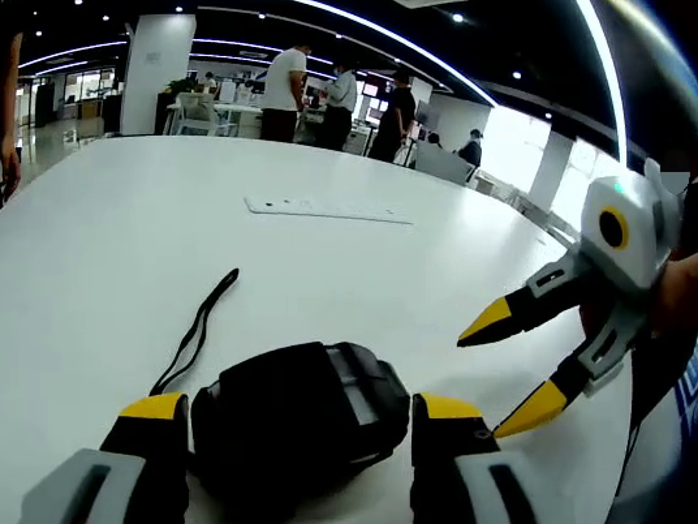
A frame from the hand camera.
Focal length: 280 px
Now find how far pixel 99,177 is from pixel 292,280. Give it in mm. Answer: 416 millimetres
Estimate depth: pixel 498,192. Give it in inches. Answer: 208.9 inches
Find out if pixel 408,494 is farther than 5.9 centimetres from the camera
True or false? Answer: True
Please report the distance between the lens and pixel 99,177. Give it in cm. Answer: 31.3 centimetres
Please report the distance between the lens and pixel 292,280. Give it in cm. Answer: 24.8 centimetres
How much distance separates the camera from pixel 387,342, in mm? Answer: 219 millimetres
